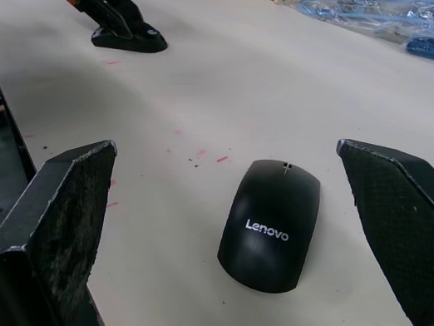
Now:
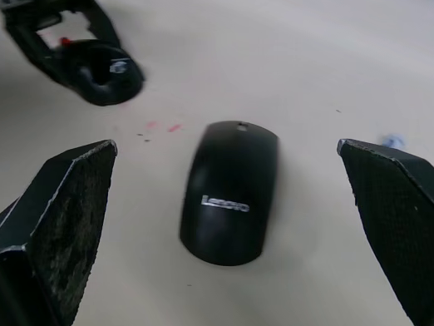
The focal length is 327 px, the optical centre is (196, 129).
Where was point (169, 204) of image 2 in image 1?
[210, 226]
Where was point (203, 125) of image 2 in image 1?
[251, 161]
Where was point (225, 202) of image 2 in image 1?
[267, 228]
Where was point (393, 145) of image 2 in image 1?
out of view
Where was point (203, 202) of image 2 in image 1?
[247, 225]
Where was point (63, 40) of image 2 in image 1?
moved
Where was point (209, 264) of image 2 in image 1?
[244, 287]
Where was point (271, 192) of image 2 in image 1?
[311, 229]
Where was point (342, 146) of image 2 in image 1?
on the gripper
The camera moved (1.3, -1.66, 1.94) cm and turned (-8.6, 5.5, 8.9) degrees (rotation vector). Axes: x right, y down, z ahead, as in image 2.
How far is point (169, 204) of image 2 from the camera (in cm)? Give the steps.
Same point in image 1: (210, 226)
Lens distortion: small
Corrected for the turn = (210, 226) rotated by (8.6, -5.5, -8.9) degrees = (189, 174)
Shift in y = 174 - 204 = -30 px
Pixels from centre = 174 - 129 = 45 px
Depth = (focal length * move down - pixels from centre * move ahead) / shift = (327 * (-1.66) - 45 * 1.94) / (-30) = (-542.82 - 87.3) / (-30) = -630.12 / (-30) = 21.0 cm
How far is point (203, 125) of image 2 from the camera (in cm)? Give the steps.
Same point in image 1: (251, 161)
Lens distortion: small
Corrected for the turn = (251, 161) rotated by (8.6, -5.5, -8.9) degrees = (220, 106)
Shift in y = 106 - 125 = -19 px
Pixels from centre = 106 - 129 = -23 px
Depth = (focal length * move down - pixels from centre * move ahead) / shift = (327 * (-1.66) - (-23) * 1.94) / (-19) = (-542.82 - (-44.62)) / (-19) = -498.2 / (-19) = 26.2 cm
